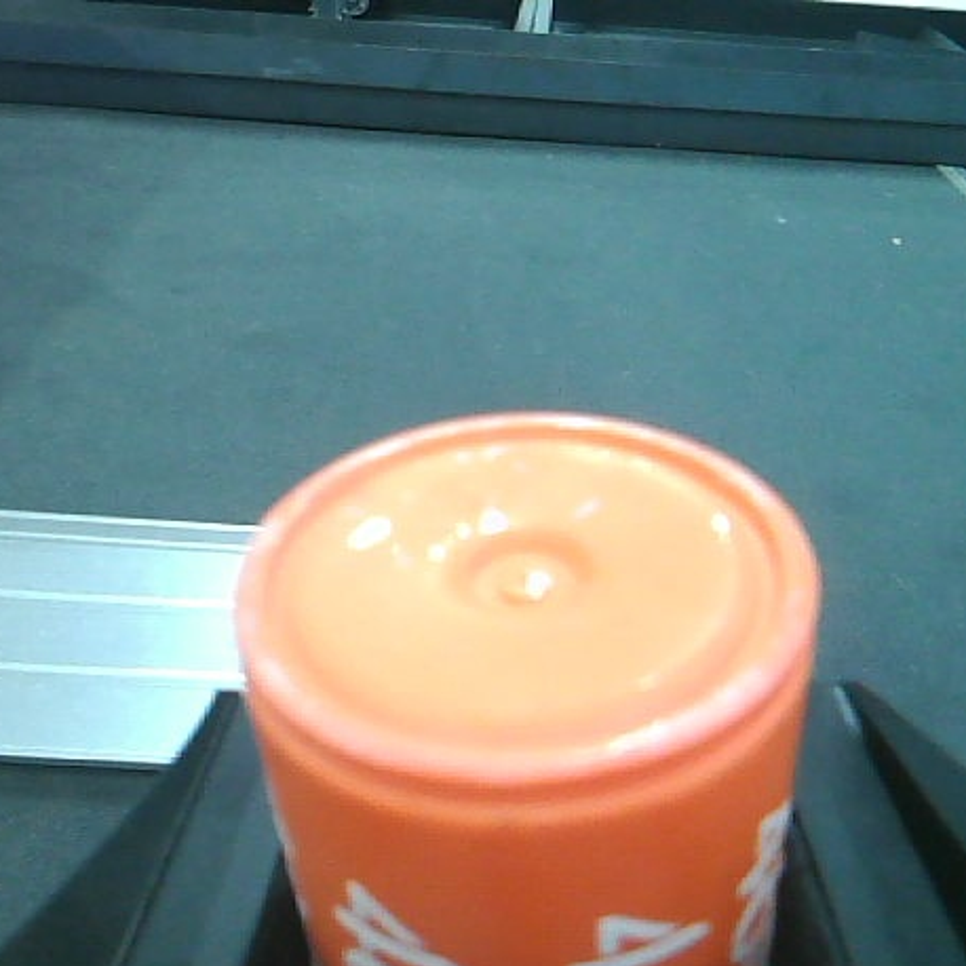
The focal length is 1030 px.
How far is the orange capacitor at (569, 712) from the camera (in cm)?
7.6
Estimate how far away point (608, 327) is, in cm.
71.3
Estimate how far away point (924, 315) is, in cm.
75.5
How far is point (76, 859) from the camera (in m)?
0.35
